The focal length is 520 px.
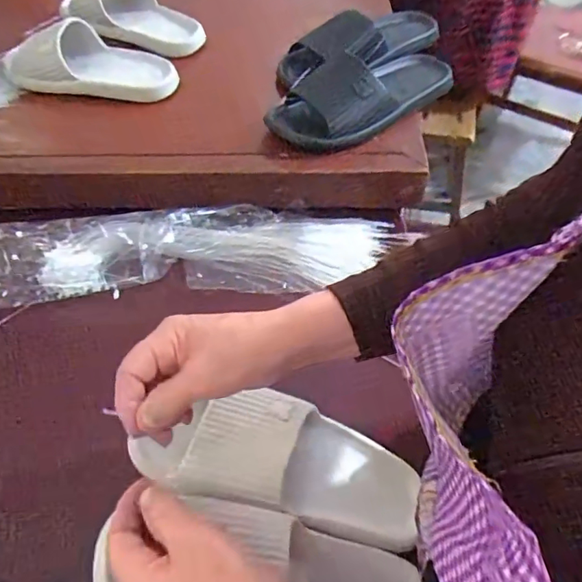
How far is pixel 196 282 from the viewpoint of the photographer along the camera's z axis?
2.029 ft

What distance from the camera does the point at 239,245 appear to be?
0.656 meters

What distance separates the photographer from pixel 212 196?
680 mm

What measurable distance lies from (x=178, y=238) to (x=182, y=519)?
0.386 metres

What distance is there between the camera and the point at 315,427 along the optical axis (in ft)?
1.558

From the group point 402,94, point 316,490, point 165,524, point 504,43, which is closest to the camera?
point 165,524

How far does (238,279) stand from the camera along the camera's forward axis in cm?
62.9

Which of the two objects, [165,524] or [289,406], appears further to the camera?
[289,406]

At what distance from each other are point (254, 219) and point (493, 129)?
1.638m

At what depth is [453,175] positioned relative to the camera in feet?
4.022

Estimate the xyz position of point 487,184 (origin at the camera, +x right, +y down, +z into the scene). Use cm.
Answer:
(71.4, -39.1, 192.9)

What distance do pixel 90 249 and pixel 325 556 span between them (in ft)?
1.386

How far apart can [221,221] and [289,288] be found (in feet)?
0.430

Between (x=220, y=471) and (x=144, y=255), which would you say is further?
(x=144, y=255)

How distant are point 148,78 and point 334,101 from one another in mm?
262

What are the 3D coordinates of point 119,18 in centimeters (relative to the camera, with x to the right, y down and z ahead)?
(-27.2, -43.3, 81.4)

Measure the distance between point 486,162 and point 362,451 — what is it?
173.5 cm

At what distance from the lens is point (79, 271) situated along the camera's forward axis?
2.000 ft

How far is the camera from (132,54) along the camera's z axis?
0.754m

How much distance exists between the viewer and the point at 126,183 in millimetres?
651

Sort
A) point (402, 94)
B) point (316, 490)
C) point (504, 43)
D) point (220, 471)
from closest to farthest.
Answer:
1. point (220, 471)
2. point (316, 490)
3. point (402, 94)
4. point (504, 43)

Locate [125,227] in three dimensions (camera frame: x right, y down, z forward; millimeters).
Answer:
(-199, -77, 620)
